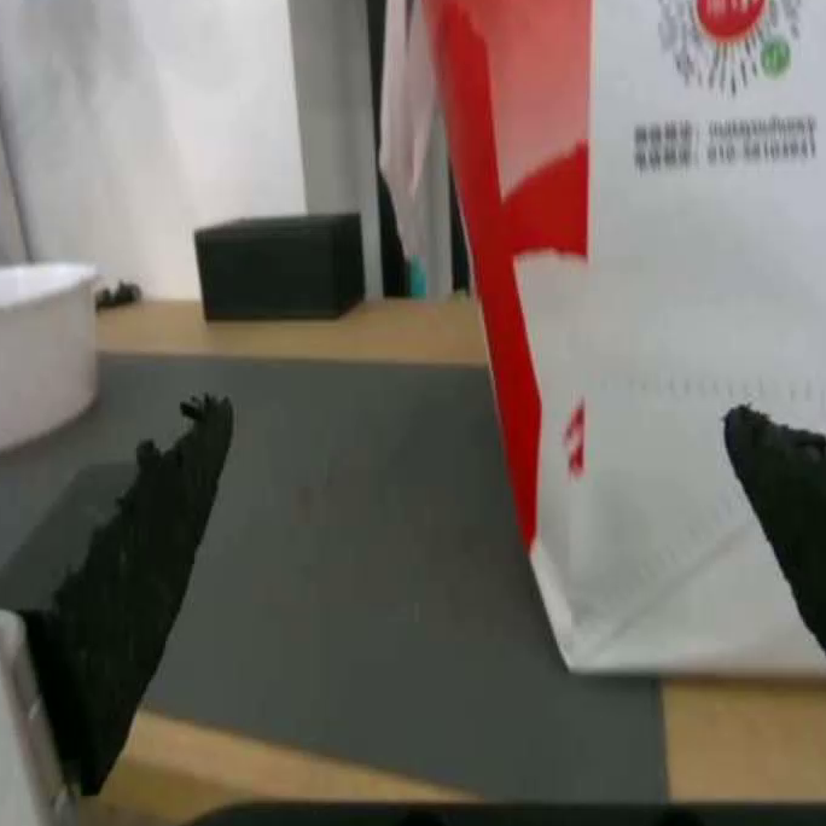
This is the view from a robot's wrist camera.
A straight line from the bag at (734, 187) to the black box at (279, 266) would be 66cm long.
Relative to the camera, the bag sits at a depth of 21cm.
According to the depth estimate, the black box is 78cm from the camera.
